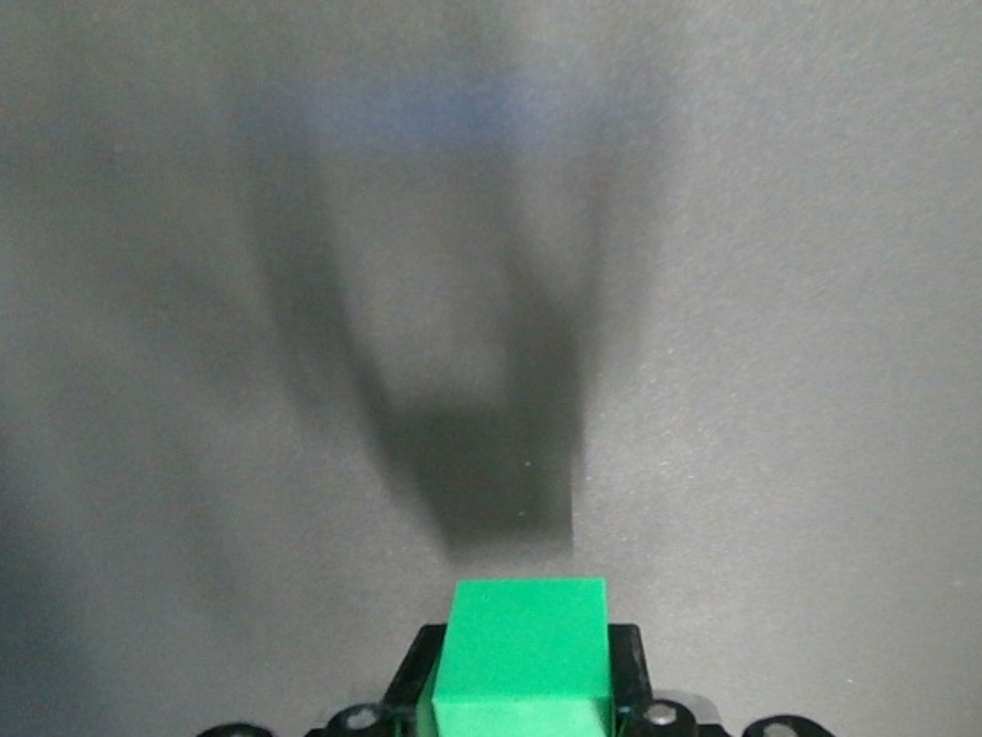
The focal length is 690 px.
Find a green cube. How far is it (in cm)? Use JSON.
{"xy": [524, 689], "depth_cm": 12.8}
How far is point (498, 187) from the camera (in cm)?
14.9
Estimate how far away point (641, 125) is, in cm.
14.5
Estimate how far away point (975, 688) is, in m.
0.24
